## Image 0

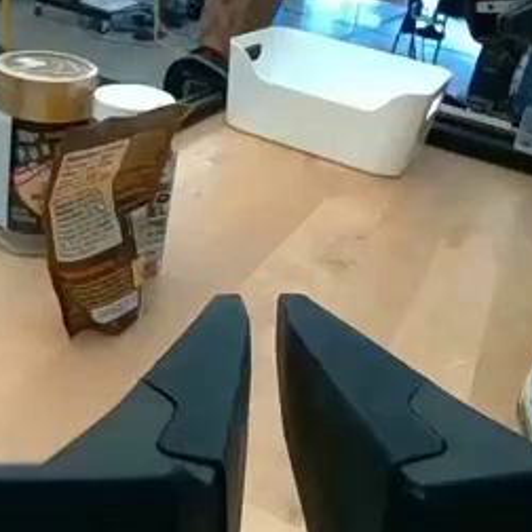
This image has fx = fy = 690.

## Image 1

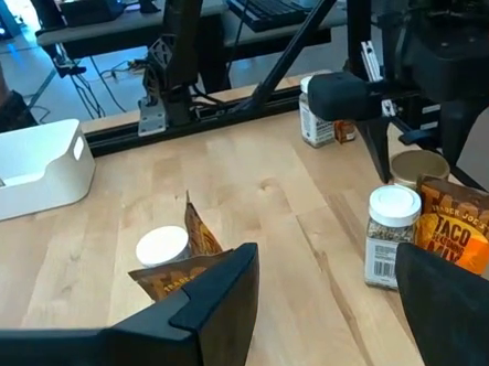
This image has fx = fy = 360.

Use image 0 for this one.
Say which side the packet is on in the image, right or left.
left
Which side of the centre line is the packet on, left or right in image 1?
right
